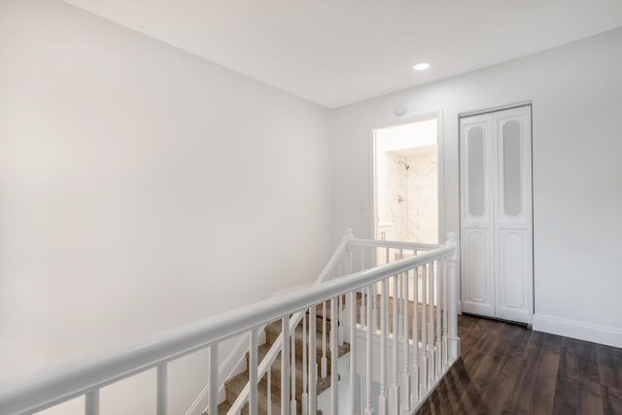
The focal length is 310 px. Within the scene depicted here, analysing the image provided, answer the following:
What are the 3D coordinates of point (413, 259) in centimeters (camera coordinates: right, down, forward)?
(59, 30, 179)

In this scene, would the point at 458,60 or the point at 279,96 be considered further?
the point at 279,96

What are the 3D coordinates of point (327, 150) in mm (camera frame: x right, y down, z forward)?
(223, -799, 4344)

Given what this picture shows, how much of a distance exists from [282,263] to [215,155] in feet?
4.77

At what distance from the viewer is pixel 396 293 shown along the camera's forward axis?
1.68 m

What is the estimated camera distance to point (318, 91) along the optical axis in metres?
3.76

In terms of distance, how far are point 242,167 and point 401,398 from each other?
2.45 m

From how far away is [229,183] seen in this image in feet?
10.3

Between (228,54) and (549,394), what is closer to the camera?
(549,394)

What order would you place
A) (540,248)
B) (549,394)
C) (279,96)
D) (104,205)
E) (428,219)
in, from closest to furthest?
(549,394) → (104,205) → (540,248) → (279,96) → (428,219)

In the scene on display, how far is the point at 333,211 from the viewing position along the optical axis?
4.39 meters

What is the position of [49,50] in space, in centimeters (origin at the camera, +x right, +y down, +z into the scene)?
(-176, -106, 210)

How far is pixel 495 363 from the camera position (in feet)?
7.58

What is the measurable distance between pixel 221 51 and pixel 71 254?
2035 millimetres

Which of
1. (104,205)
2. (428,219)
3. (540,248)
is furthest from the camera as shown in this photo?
(428,219)

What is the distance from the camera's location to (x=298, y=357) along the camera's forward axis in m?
3.03

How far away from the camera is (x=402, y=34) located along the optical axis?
2.53 meters

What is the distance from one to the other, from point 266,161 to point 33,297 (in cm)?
227

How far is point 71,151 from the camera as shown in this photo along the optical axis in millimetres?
2178

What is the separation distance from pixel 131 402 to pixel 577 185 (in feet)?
13.3

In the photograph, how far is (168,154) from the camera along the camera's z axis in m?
2.69

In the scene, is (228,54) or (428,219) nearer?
(228,54)

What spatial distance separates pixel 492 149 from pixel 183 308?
3.35 metres
